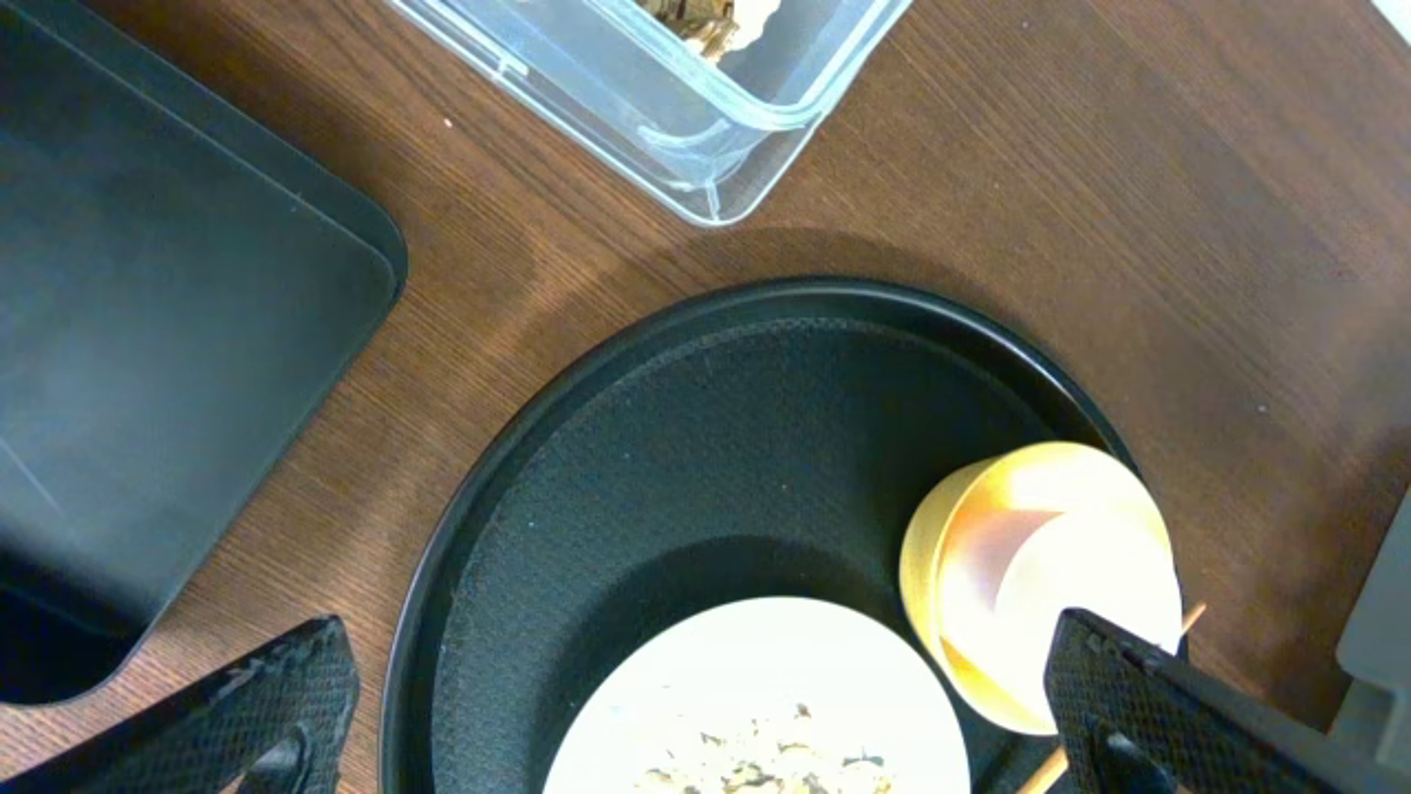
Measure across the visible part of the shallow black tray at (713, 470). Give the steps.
Physical size ≈ 30.2 cm
Opposite edges: (400, 630), (1059, 371)
Apparent size = √((1059 − 400)² + (630 − 371)²) = 708 px
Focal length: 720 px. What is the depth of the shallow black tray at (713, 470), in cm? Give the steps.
Distance from the camera = focal length × physical size ÷ apparent size = 720 × 30.2 ÷ 708 = 30.7 cm
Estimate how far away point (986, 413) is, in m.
0.342
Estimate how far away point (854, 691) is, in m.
0.313
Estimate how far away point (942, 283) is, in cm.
34.4
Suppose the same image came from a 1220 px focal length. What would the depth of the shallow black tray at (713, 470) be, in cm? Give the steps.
Distance from the camera = focal length × physical size ÷ apparent size = 1220 × 30.2 ÷ 708 = 52.0 cm
